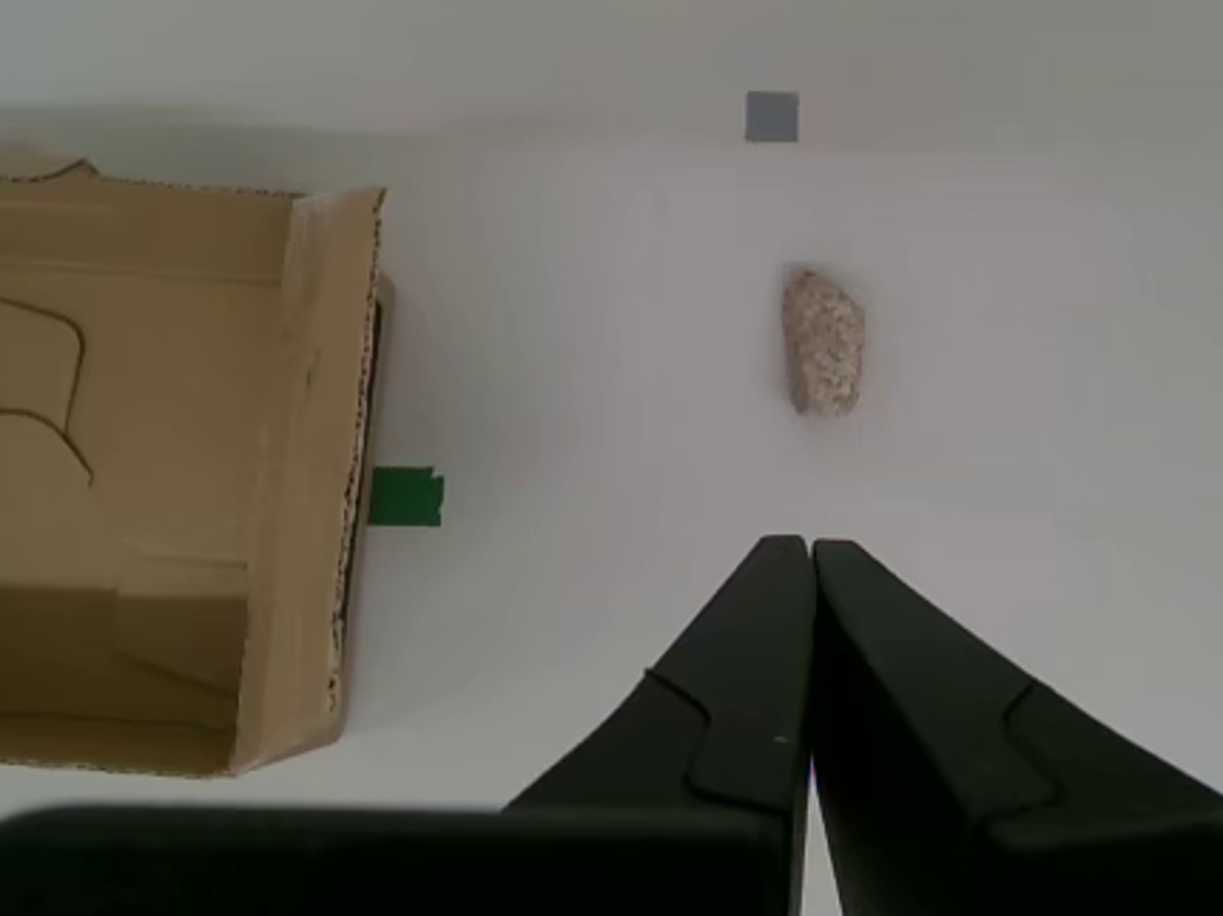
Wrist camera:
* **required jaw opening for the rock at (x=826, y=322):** 33 mm
